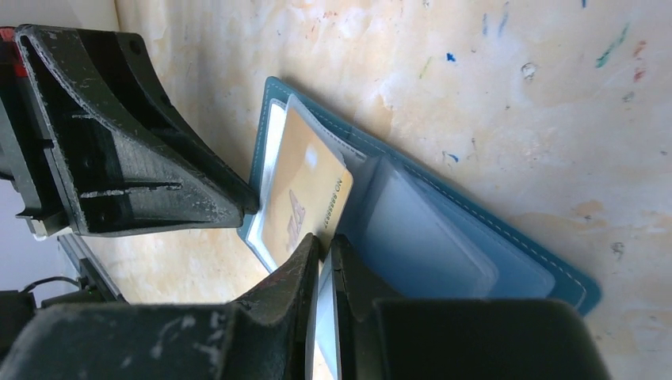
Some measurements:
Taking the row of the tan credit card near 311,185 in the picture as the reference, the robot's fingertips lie below it.
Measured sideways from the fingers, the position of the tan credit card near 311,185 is 7 millimetres left.
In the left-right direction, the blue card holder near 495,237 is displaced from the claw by 56 millimetres right.
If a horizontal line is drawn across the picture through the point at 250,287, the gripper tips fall above it.
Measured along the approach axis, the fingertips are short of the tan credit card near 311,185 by 20 millimetres.
